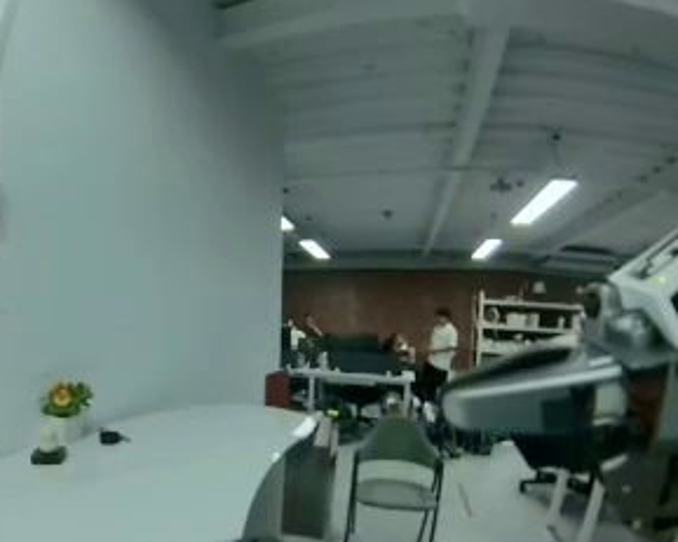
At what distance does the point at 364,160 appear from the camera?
322.9 centimetres

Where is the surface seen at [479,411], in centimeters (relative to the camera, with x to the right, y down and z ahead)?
(8.8, 7.9, 20.4)

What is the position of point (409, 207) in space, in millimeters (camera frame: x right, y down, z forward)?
(803, -725, 4264)

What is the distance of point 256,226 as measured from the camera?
189.7 centimetres

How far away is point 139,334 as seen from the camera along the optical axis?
0.933m

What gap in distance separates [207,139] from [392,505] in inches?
74.25

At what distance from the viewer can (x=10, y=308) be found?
20.68 inches

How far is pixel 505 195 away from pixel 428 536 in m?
3.301

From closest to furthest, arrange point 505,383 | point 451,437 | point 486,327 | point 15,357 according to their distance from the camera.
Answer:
point 505,383, point 15,357, point 451,437, point 486,327

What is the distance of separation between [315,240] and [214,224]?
3.232 metres

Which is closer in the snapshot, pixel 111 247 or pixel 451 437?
pixel 111 247

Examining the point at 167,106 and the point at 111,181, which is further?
the point at 167,106

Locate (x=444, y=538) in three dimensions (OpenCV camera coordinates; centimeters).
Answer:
(75.7, 157.7, 183.2)

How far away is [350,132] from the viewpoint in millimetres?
2787

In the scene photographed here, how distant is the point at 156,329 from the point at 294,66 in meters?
1.759

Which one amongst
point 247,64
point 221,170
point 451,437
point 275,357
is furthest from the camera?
point 451,437

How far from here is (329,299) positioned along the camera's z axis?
15.993 ft

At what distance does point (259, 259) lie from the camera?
191.0 centimetres

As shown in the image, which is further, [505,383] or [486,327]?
[486,327]

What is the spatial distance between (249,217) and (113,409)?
1222 mm

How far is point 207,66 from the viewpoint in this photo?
4.660 ft

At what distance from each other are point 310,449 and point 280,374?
0.594 m

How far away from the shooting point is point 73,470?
17.98 inches
